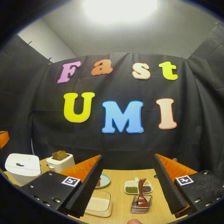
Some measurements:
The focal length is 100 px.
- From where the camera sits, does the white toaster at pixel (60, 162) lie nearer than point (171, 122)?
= Yep.
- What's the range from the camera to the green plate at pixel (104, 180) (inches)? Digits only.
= 19.8
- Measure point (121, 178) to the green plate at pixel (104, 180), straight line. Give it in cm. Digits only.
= 12.3
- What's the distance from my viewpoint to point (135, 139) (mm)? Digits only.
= 785
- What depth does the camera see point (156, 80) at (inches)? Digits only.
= 35.2
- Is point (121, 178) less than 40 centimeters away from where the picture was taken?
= Nope.
